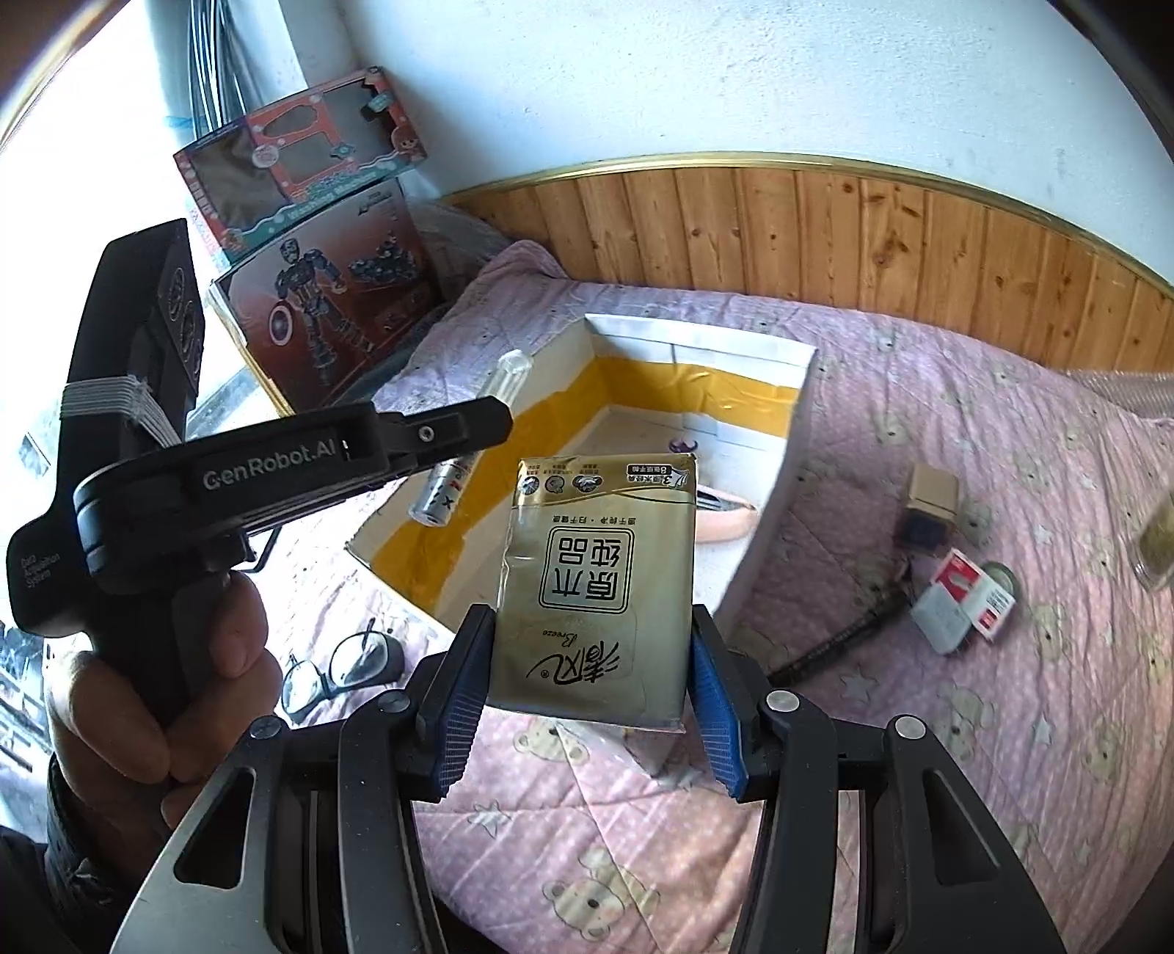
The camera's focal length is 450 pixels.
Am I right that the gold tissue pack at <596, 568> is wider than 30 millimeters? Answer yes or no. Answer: yes
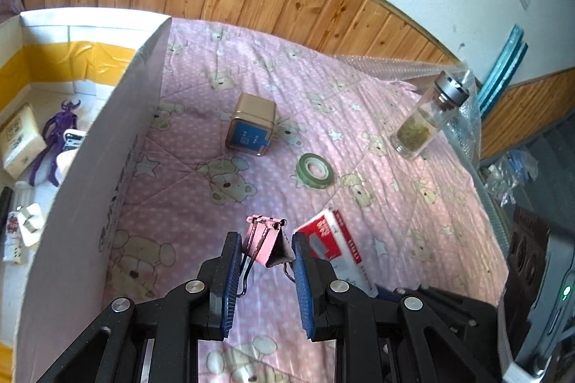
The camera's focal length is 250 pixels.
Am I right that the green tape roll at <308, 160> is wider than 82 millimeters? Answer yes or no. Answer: no
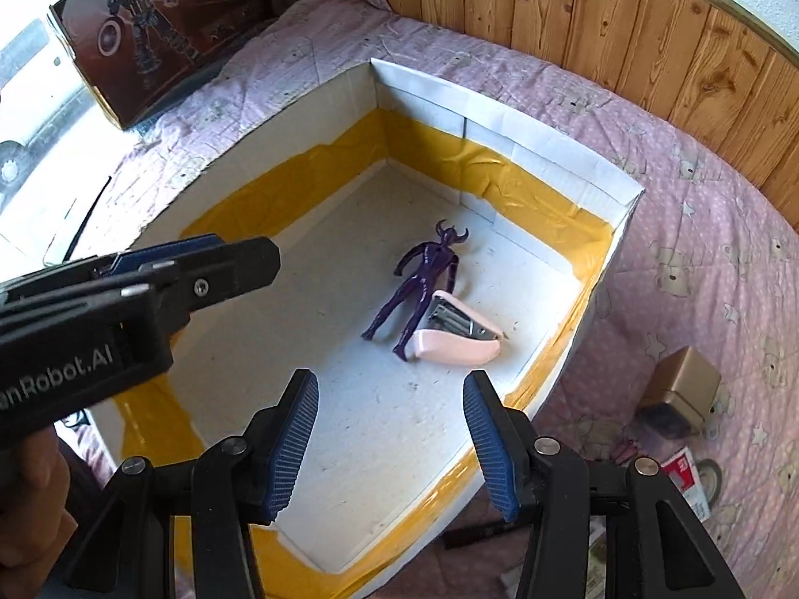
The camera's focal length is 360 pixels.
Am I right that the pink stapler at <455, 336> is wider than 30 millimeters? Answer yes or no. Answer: yes
